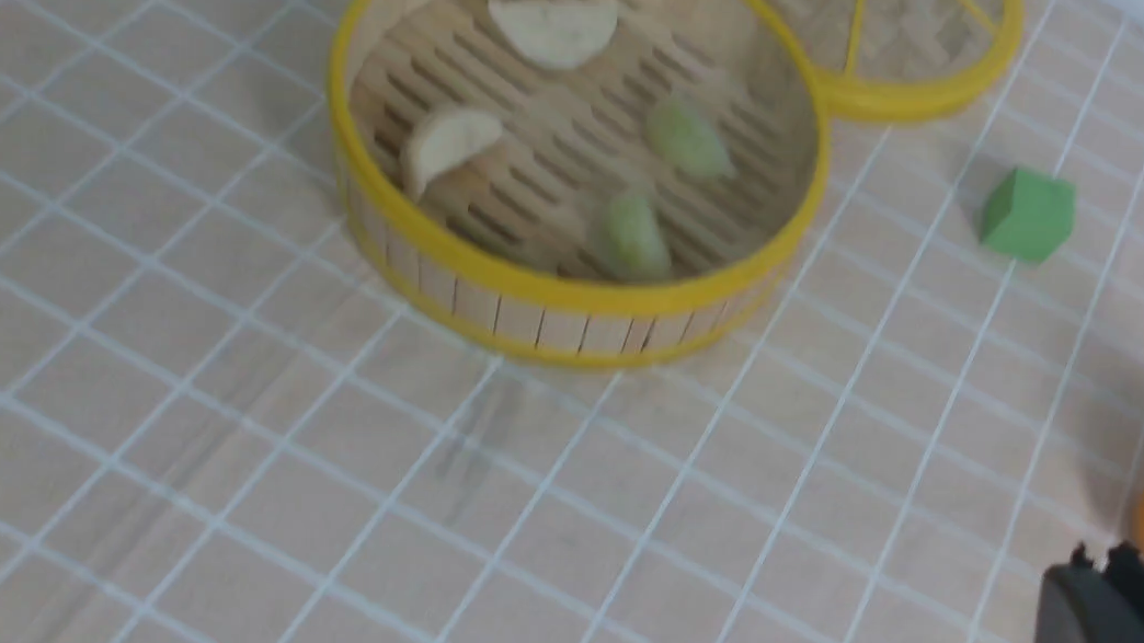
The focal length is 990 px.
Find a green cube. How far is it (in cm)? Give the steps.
Position in the image: (1030, 208)
Edge pixels: (987, 202), (1072, 229)
Span in pixels = sqrt((1072 - 987)^2 + (229 - 202)^2) = 89 px
Real span ≈ 4.7 cm
Distance = focal length * real span / span in pixels = 990 * 4.7 / 89 = 52.3 cm
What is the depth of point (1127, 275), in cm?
55.3
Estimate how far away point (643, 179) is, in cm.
47.2
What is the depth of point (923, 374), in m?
0.490
